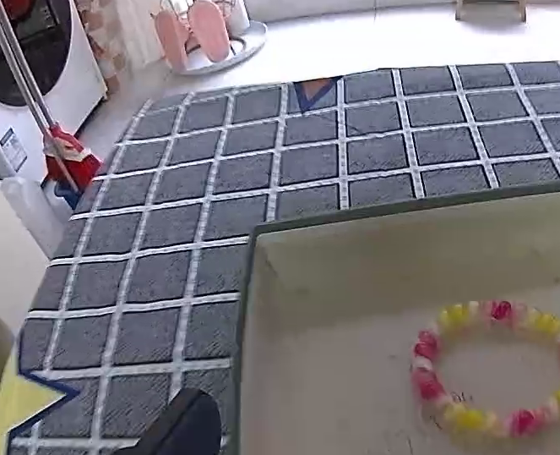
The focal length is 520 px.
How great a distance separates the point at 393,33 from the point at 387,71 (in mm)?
1414

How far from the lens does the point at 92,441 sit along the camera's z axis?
22.6 cm

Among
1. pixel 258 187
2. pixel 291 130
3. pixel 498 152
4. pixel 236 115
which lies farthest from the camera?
pixel 236 115

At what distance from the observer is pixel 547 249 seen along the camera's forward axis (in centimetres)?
22.3

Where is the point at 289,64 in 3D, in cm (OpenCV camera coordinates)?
(1.2, -52.2, 164.1)

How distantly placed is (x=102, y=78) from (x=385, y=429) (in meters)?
1.81

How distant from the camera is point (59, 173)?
1293mm

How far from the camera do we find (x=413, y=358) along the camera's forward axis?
0.20m

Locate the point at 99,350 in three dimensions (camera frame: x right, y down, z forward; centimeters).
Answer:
(-10.0, 6.3, 26.4)

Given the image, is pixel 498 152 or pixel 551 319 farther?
pixel 498 152

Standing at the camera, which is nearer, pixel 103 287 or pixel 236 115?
pixel 103 287

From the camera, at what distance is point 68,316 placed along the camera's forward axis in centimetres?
28.7

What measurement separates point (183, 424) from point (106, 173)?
0.31 metres

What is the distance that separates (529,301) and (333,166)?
151 millimetres

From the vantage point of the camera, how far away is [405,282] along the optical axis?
0.24 m

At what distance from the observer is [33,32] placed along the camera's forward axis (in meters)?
1.39

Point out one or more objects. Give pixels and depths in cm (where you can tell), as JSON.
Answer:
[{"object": "checked cloth", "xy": [431, 129], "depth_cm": 32.1}, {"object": "bead bracelet", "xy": [500, 369]}]

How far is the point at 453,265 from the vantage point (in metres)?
0.23
